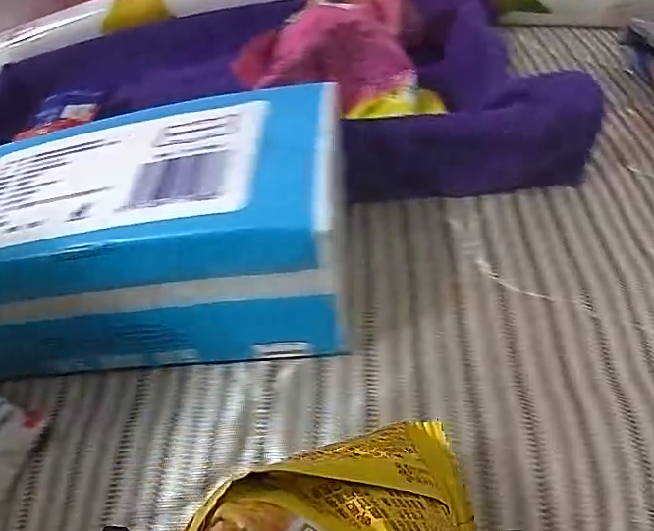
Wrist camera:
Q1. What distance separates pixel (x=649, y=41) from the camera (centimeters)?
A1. About 30.7 cm

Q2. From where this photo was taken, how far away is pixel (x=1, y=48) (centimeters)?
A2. About 41.0 cm

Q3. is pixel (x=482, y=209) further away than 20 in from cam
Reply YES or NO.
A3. NO

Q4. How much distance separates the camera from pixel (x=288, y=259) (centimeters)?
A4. About 16.7 cm

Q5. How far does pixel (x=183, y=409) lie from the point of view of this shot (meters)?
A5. About 0.189 m

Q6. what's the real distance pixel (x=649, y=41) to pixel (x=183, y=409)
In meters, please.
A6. About 0.322 m

